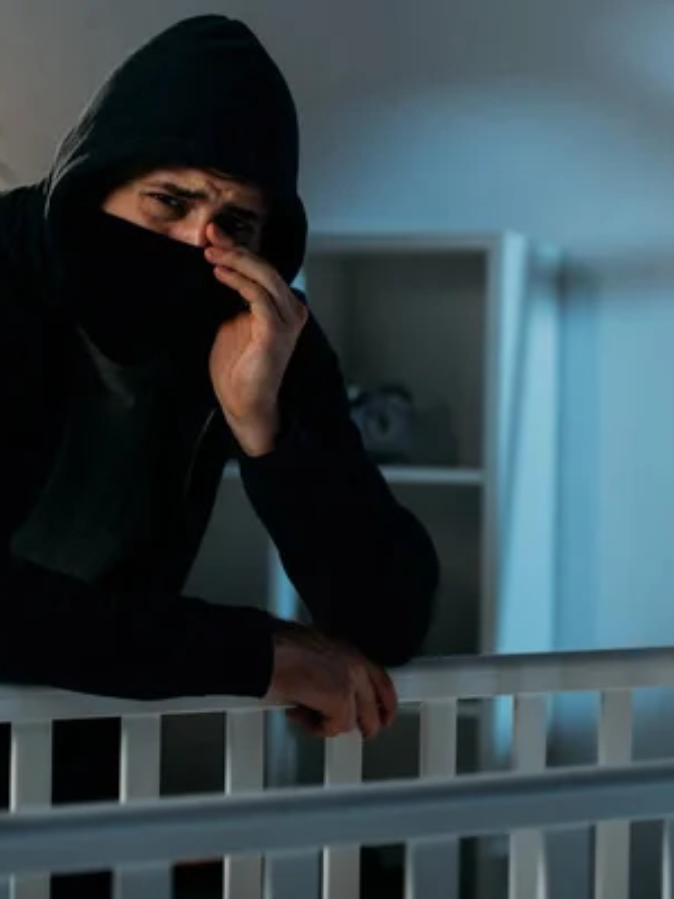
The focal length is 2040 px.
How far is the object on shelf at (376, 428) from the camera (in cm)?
290.8
